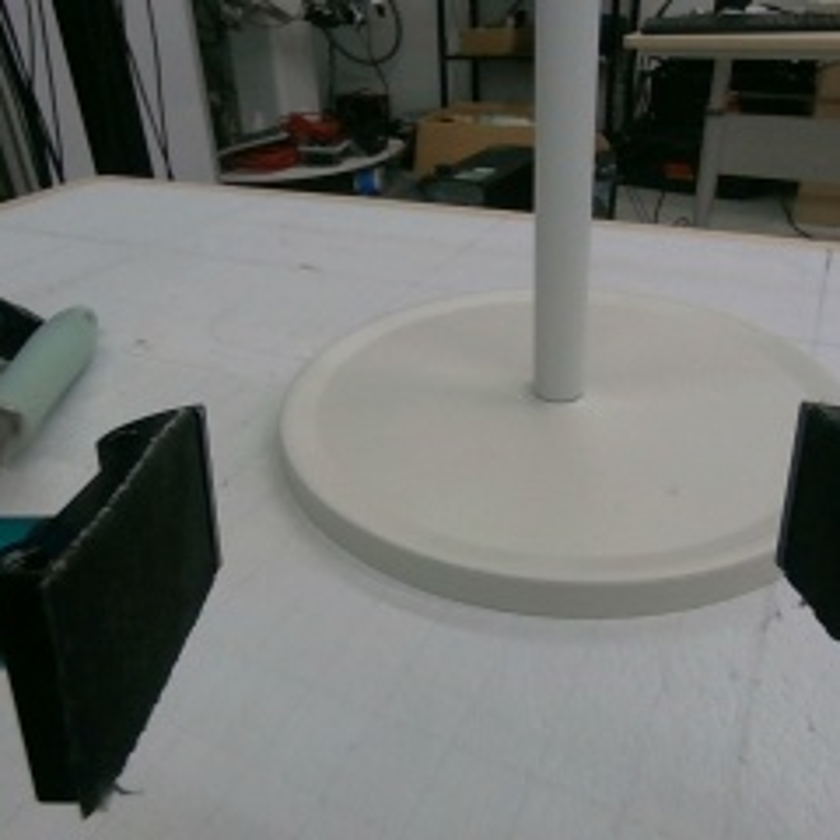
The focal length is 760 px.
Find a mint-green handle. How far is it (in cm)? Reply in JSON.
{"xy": [8, 411], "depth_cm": 29.0}
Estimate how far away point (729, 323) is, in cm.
33.2
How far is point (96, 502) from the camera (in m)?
0.075
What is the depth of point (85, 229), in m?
0.557
